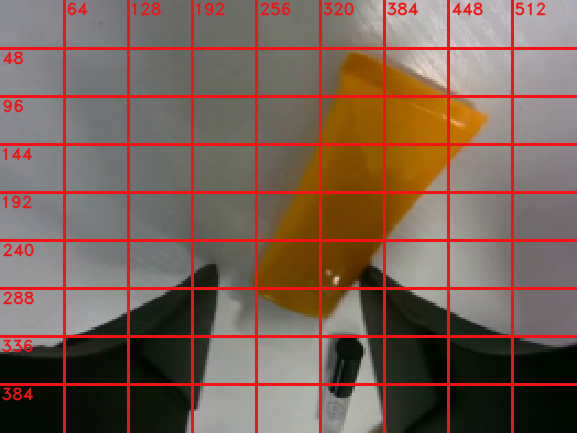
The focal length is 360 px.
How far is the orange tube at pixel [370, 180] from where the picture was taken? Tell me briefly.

Estimated at 11.3 centimeters.

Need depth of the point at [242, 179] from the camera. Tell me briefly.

It's about 12.6 centimeters away.

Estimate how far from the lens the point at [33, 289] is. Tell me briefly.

I'd say 16.1 centimeters.

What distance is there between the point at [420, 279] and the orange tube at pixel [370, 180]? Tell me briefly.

Best guess: 6.3 centimeters.

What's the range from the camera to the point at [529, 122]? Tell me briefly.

Roughly 11.1 centimeters.

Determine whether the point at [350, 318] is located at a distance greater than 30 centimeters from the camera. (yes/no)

no

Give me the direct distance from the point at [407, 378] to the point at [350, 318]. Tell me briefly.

That's roughly 7.9 centimeters.

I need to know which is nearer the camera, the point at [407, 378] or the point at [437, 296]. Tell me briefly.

The closer one is the point at [407, 378].

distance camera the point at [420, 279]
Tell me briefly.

About 15.3 centimeters from the camera.

